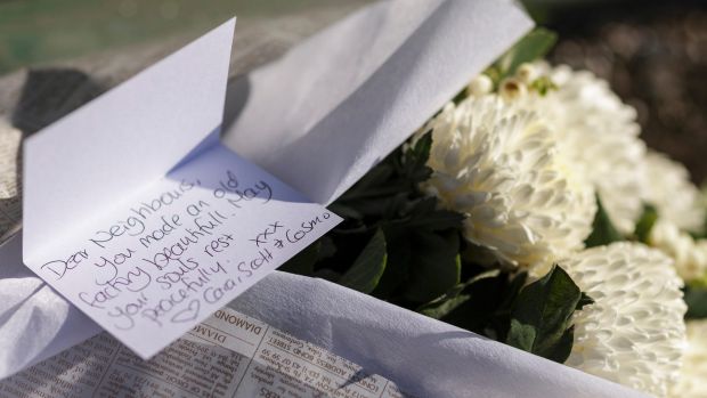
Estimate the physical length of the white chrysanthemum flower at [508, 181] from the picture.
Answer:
Approximately 9.7 centimetres.
